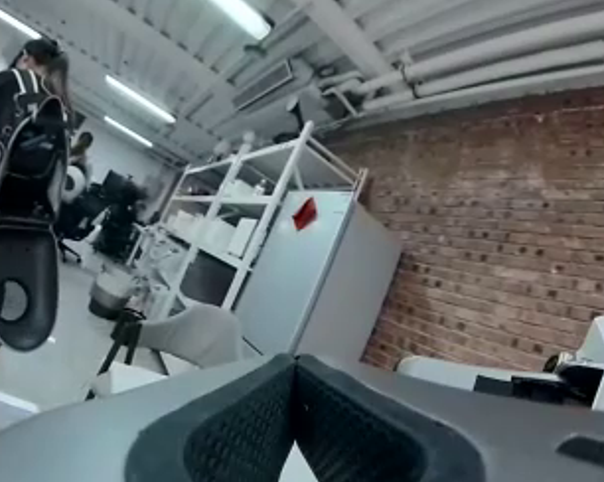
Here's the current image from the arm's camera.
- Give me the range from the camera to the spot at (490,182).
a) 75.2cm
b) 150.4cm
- b)
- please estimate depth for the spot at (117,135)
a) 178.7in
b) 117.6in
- a)
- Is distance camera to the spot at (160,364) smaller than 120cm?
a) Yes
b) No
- b)
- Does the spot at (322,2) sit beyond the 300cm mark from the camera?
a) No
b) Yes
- a)
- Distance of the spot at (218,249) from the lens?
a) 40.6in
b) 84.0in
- b)
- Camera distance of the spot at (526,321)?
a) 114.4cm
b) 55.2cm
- a)
